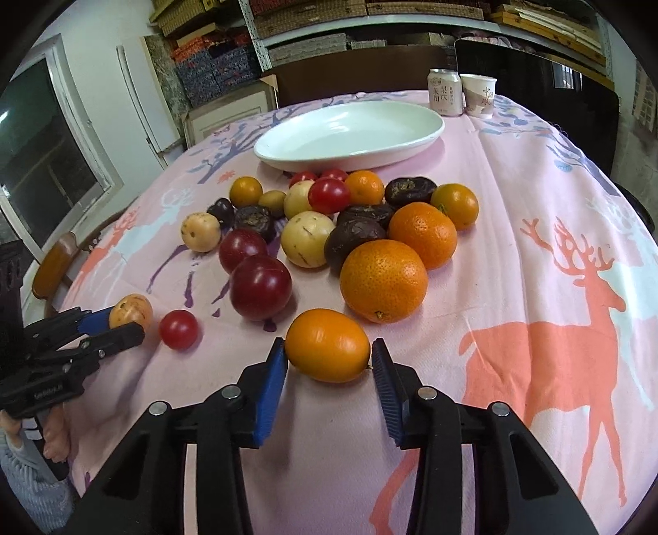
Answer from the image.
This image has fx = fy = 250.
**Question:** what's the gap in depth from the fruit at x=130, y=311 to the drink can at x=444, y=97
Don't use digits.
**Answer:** eighteen centimetres

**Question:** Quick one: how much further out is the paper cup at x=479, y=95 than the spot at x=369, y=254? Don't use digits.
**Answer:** eighteen centimetres

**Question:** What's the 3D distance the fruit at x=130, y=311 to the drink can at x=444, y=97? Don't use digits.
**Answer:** fifty-three centimetres

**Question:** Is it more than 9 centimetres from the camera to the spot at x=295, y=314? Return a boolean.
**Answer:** true

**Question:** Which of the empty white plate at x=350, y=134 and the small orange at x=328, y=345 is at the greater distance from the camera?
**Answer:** the empty white plate

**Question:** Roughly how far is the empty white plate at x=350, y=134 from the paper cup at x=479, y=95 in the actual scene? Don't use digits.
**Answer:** twenty-seven centimetres

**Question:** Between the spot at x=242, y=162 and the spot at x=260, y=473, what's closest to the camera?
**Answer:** the spot at x=260, y=473

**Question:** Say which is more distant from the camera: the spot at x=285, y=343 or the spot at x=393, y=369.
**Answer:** the spot at x=285, y=343

